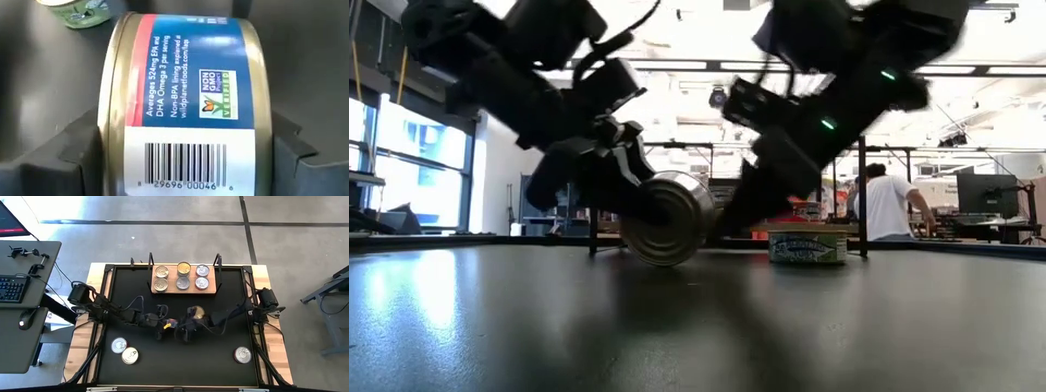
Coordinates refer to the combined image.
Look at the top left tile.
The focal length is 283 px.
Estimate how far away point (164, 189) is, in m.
0.076
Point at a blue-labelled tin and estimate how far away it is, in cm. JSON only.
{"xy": [184, 118], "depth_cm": 7.8}
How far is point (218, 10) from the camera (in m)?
0.184
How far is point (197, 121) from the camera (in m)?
0.077
